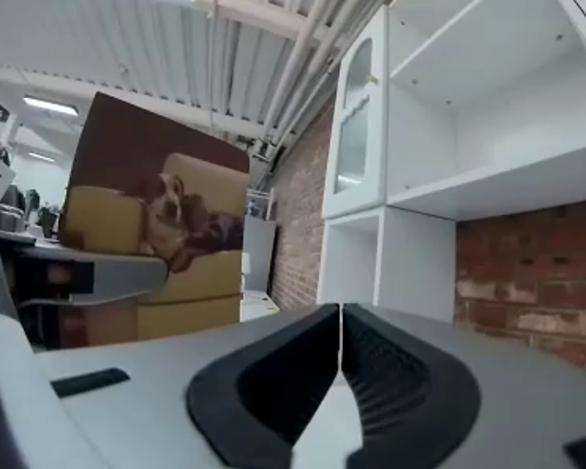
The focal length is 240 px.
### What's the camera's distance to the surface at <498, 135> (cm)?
38.6 cm from the camera.

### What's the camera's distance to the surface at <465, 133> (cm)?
47.8 cm from the camera.

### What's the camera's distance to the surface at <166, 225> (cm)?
18.5 cm from the camera.

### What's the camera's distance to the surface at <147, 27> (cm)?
163.6 cm from the camera.

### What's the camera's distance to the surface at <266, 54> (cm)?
186.6 cm from the camera.

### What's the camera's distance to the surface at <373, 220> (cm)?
50.6 cm from the camera.

